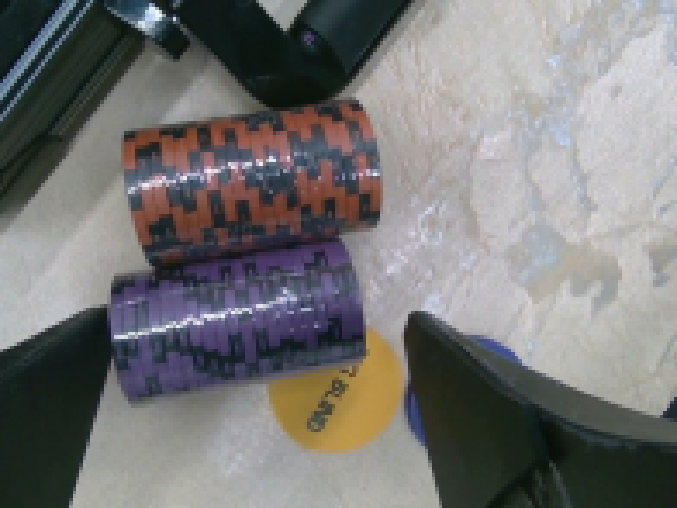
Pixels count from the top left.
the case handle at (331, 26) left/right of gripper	right
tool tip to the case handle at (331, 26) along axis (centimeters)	6.2
